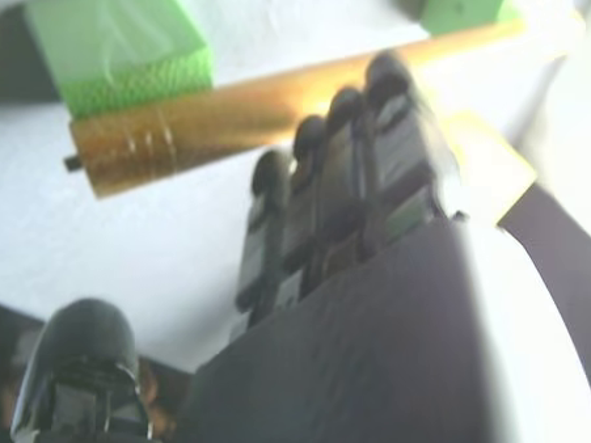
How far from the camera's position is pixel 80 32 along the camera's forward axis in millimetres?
143

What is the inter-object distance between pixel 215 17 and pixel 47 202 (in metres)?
0.15

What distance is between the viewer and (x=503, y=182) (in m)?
0.41

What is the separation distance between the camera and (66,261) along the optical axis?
12.36 inches

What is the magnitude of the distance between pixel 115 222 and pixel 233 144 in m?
0.19

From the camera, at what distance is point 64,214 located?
0.27 metres

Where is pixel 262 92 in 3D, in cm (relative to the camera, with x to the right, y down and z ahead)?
(-1.2, -4.6, 15.4)

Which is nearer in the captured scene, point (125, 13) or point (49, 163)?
point (125, 13)

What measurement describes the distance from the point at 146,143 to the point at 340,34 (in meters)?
0.15

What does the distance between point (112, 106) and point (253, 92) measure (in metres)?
0.05

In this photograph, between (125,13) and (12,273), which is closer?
(125,13)

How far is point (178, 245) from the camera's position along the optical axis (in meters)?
0.38

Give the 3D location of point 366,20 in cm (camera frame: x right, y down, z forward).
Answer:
(4.0, -11.5, 24.8)

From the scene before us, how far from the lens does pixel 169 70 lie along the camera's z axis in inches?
5.51

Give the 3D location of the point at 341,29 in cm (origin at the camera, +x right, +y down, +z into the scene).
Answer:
(2.6, -10.7, 24.3)

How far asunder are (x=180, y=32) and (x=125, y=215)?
0.19 metres

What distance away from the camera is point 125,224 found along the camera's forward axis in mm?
317

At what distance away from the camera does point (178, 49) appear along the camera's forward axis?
14.1cm

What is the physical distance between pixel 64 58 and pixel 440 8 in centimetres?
20.8

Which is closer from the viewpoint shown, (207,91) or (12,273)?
(207,91)

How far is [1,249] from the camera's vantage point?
0.27m
